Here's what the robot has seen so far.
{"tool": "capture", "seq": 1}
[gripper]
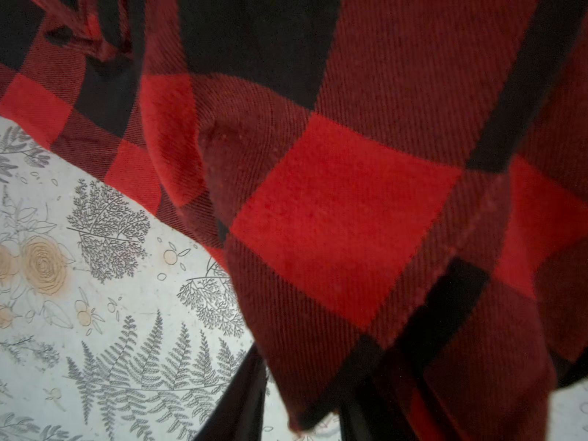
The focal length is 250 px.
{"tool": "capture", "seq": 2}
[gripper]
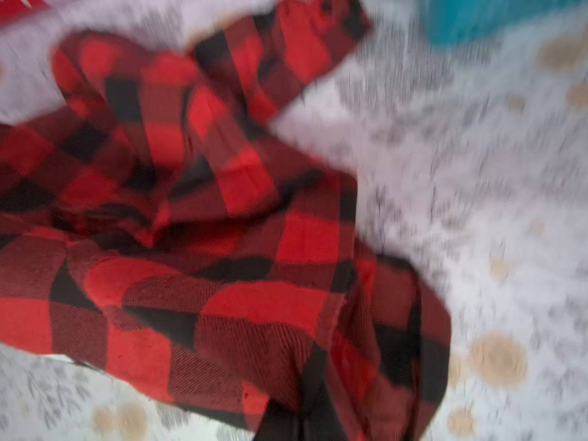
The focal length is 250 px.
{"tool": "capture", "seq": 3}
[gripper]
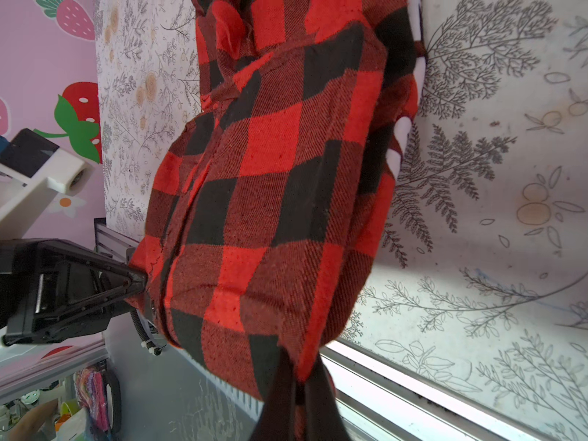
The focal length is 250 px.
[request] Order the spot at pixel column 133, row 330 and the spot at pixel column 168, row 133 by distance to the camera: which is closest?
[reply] spot at pixel column 168, row 133
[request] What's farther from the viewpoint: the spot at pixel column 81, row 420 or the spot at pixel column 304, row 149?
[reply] spot at pixel column 81, row 420
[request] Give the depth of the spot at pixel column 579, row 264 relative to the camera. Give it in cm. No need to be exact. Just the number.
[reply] 11
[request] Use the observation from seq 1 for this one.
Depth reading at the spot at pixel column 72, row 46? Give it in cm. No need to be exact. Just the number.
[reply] 13
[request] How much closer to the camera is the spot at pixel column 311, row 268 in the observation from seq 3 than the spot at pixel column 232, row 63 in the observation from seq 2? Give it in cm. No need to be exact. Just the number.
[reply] 18
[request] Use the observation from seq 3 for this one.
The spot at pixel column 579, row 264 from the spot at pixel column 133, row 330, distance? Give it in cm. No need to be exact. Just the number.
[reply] 61
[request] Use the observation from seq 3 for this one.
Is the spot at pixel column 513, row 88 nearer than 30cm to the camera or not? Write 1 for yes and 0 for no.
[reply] 1
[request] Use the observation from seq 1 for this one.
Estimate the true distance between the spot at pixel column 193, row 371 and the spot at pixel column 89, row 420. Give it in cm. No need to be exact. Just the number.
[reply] 10
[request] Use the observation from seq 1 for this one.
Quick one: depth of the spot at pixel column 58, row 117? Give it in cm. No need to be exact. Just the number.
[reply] 15
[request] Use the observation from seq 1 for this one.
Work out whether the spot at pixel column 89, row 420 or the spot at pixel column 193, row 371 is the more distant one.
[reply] spot at pixel column 89, row 420
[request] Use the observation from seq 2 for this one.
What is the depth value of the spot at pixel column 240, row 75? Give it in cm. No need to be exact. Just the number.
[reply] 27
